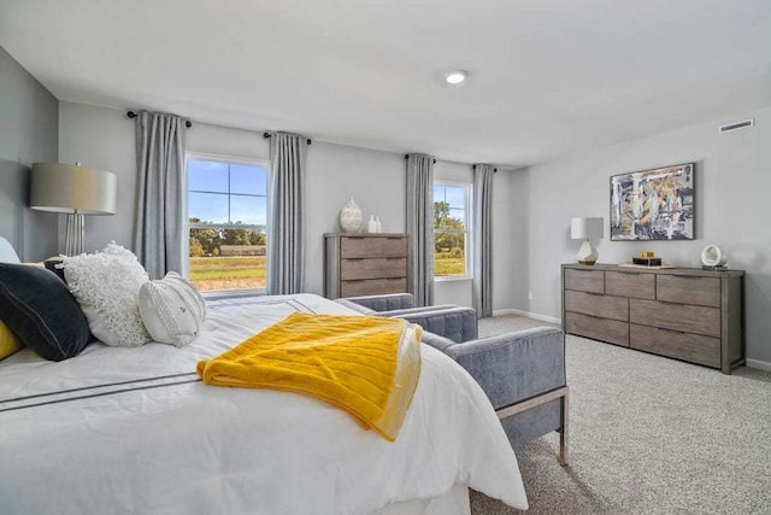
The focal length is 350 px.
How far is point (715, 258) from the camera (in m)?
3.342
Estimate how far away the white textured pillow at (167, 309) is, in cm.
144.0
